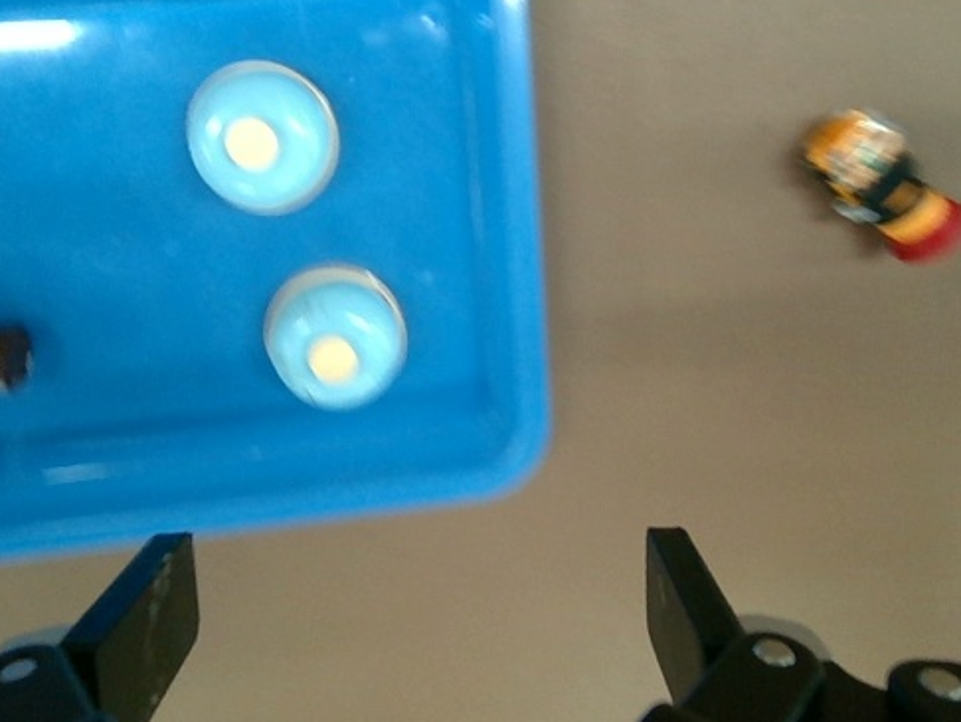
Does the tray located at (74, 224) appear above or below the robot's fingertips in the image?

Above

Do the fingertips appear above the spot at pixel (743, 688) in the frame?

Yes

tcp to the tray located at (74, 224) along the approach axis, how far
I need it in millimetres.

194 mm

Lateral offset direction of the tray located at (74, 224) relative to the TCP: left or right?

Left

